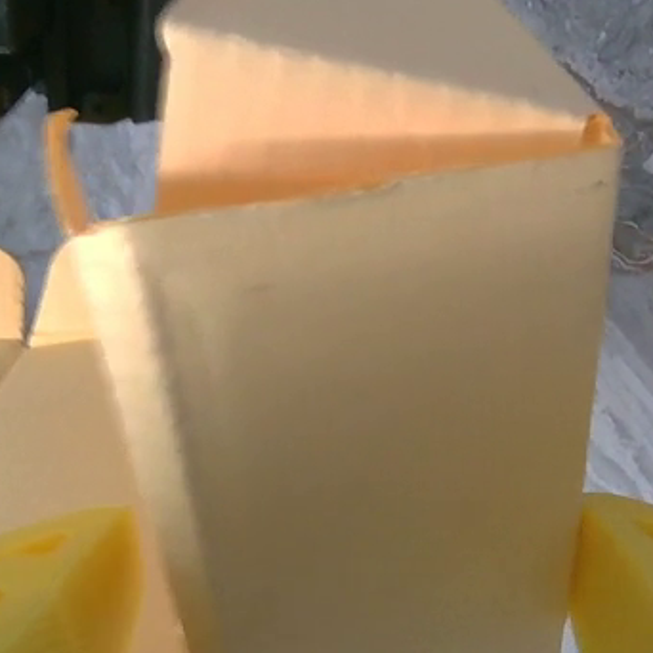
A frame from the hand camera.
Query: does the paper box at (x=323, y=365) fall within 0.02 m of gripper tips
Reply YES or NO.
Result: NO
